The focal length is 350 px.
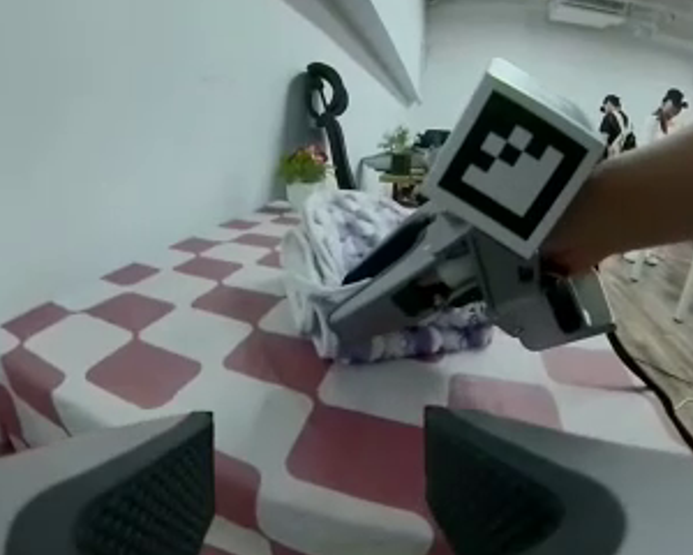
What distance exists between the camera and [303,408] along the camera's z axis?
23.1 centimetres

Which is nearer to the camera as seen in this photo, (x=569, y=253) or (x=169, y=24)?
(x=569, y=253)

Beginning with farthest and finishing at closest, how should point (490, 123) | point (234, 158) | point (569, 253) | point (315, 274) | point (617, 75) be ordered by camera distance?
point (617, 75)
point (234, 158)
point (315, 274)
point (569, 253)
point (490, 123)

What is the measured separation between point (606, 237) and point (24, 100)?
0.549 m

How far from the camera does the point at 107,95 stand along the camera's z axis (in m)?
0.388

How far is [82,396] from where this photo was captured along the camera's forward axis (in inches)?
8.12

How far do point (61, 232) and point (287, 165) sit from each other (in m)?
0.482

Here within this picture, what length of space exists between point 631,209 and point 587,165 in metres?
0.043

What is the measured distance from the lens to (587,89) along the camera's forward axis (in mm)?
4010

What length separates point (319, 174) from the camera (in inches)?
29.37

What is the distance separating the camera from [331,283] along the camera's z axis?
11.61 inches

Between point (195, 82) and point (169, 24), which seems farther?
point (195, 82)

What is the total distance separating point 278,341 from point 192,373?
79mm

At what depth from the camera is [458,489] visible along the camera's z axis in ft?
0.246

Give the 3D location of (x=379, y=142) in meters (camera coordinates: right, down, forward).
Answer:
(0.275, -1.067, 2.622)

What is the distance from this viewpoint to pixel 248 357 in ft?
0.908

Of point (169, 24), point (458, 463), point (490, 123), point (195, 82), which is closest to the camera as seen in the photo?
point (458, 463)

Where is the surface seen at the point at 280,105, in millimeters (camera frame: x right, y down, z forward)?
(-189, -500, 924)

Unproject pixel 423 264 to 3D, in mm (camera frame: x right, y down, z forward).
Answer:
(43, -7, 192)

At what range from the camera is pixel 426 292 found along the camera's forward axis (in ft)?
0.672

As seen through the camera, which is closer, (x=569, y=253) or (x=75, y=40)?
(x=569, y=253)

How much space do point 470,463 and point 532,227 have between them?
116 millimetres
